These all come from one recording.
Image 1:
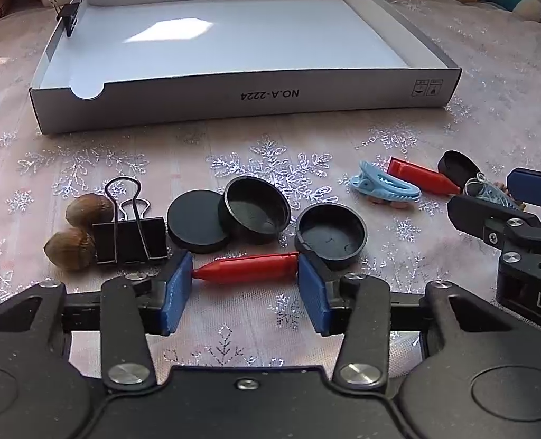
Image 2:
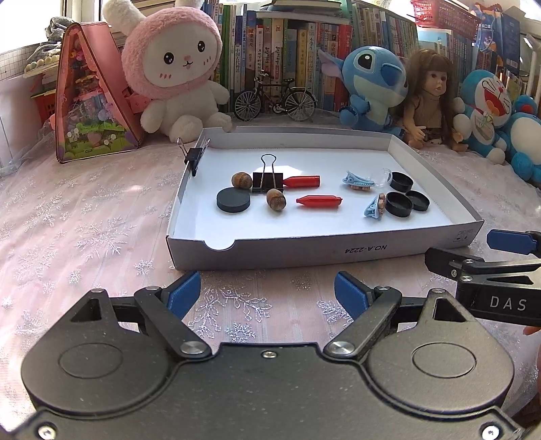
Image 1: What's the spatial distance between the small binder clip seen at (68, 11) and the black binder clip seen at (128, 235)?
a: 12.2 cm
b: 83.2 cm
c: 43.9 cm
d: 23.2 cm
d
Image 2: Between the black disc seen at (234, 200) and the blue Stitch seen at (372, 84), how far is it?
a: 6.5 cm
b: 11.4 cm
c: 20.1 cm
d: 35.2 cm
d
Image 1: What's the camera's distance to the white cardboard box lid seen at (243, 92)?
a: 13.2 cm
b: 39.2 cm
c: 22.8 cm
c
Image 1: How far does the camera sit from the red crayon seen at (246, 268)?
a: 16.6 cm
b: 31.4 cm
a
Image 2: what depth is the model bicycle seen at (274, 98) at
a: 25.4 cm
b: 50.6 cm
b
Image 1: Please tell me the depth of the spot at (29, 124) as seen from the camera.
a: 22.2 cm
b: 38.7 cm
a
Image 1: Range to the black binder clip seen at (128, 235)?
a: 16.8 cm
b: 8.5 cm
a
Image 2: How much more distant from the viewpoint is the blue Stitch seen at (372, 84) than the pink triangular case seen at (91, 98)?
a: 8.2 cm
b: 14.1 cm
a
